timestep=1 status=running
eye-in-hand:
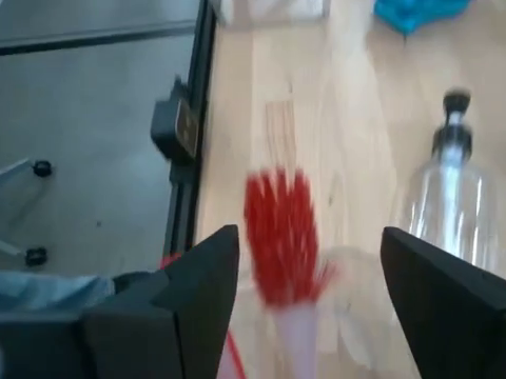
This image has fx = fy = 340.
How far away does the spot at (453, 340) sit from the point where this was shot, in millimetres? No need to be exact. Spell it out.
Sixty-eight millimetres

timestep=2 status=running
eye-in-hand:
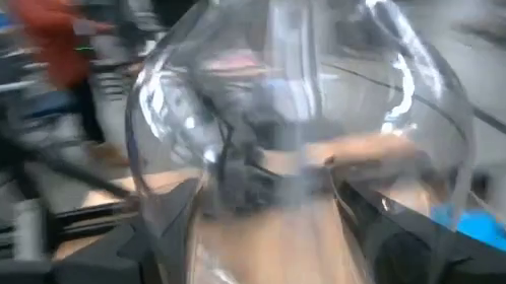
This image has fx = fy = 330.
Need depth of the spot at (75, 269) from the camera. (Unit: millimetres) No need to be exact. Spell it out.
Thirty-seven millimetres

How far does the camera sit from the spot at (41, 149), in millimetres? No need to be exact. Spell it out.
Five hundred sixty-nine millimetres

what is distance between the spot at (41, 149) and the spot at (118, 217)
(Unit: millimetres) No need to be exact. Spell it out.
Two hundred millimetres

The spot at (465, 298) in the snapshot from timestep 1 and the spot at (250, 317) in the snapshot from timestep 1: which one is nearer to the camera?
The spot at (465, 298) in the snapshot from timestep 1

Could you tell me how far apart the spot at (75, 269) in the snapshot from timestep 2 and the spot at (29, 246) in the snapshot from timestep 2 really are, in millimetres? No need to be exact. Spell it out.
Six hundred ninety-two millimetres

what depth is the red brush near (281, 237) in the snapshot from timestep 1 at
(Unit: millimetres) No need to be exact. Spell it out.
One hundred forty-two millimetres

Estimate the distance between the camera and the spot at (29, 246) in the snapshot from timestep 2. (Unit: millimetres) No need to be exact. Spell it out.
Five hundred seventy-seven millimetres

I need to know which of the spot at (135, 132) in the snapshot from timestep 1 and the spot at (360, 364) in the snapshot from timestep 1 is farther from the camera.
The spot at (135, 132) in the snapshot from timestep 1

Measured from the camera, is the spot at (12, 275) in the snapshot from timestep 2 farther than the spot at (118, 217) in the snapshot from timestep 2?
No

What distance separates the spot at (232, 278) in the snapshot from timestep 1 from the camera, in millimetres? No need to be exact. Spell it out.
Ninety-two millimetres

